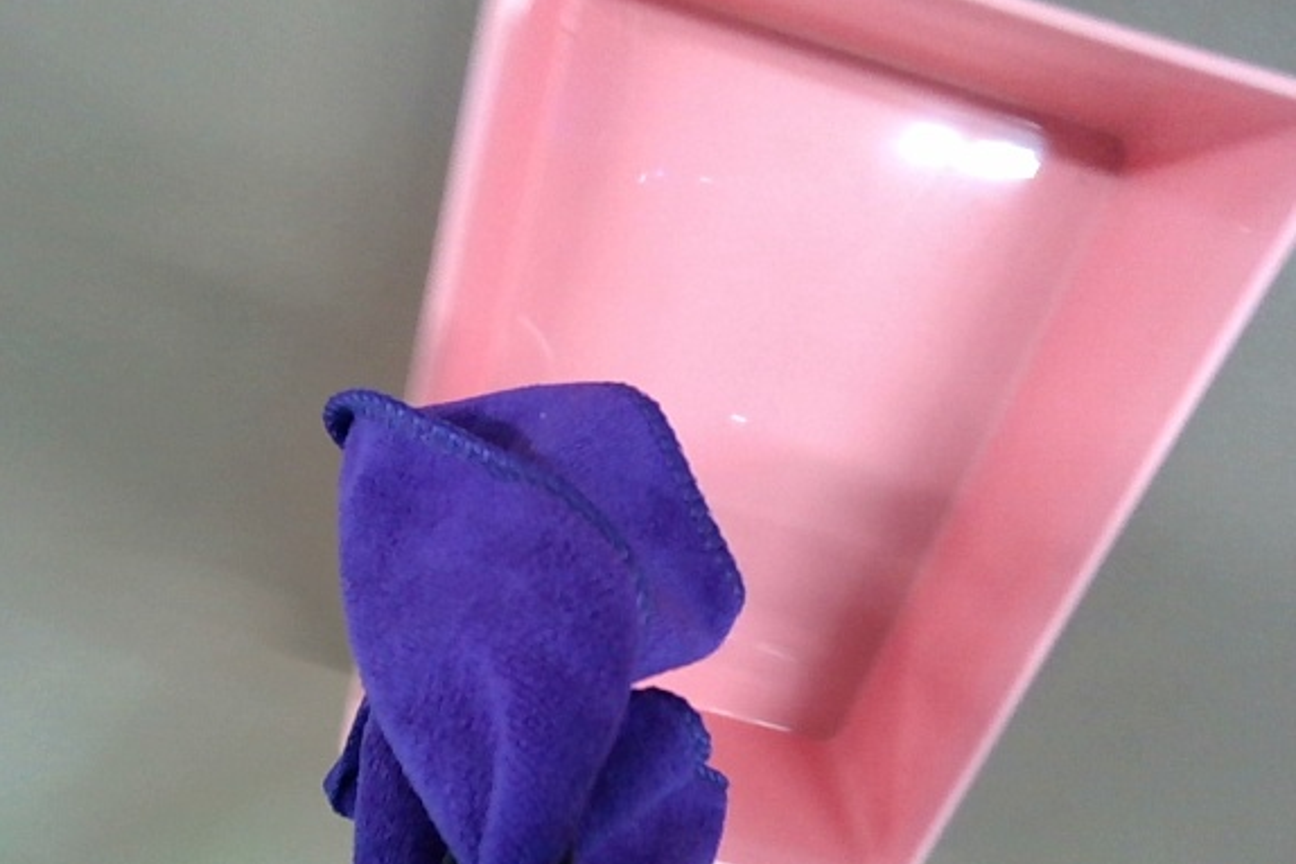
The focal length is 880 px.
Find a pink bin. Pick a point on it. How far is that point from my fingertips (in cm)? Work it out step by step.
Where the fingertips would meet: at (521, 858), depth ≈ 16.4 cm
Pink bin: at (926, 256), depth ≈ 35.6 cm
Forward = object depth − fingertip depth = 35.6 − 16.4 = 19.2 cm
Right of the fingertips ≈ 15.3 cm
Down from the fingertips ≈ -17.6 cm
Distance = √(forward² + right² + down²) = √(19.2² + 15.3² + (-17.6)²) = 30.2 cm
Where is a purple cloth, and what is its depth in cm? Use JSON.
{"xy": [540, 565], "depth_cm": 15.5}
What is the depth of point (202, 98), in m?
0.349
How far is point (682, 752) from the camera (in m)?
0.190
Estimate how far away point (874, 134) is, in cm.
33.7
